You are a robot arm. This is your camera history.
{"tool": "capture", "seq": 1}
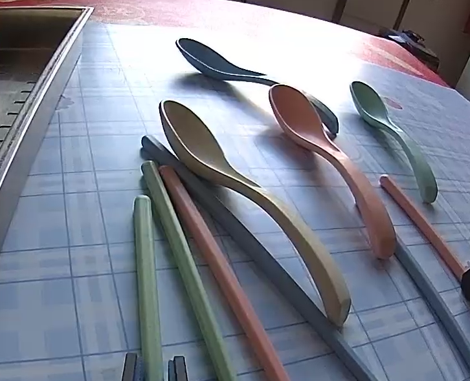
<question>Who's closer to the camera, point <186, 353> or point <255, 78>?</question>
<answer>Point <186, 353>.</answer>
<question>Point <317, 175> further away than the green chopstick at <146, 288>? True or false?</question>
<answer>True.</answer>
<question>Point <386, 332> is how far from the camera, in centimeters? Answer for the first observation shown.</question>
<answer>16.6 centimetres.</answer>
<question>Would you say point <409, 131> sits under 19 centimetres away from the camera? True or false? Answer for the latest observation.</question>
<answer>False.</answer>
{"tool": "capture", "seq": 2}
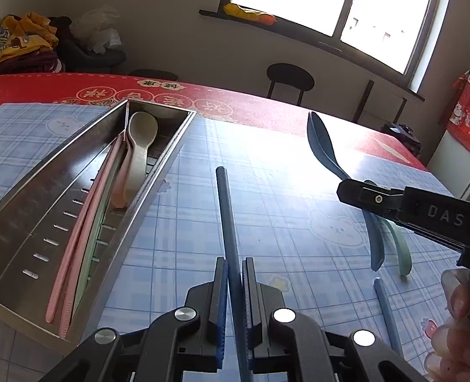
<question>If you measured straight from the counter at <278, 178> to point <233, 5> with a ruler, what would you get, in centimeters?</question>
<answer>113.4 centimetres.</answer>
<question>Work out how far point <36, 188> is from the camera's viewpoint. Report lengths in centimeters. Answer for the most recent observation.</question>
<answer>15.5 centimetres.</answer>
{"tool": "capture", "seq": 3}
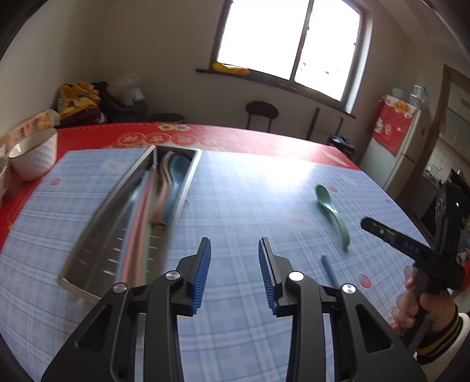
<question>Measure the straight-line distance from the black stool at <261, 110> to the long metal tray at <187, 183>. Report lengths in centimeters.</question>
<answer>116.0 centimetres.</answer>
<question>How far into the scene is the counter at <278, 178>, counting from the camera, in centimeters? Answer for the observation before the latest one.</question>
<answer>30.8 centimetres.</answer>
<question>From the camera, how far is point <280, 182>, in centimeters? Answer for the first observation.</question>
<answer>23.1 centimetres.</answer>
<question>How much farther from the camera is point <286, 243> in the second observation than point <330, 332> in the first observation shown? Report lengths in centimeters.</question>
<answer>7.1 centimetres.</answer>
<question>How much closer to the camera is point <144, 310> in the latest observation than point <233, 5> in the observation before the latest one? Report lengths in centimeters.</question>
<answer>96.1 centimetres.</answer>
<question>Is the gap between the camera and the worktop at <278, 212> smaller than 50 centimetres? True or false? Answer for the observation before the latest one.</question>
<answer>True.</answer>
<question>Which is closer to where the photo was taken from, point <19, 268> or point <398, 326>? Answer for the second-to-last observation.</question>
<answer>Point <19, 268>.</answer>
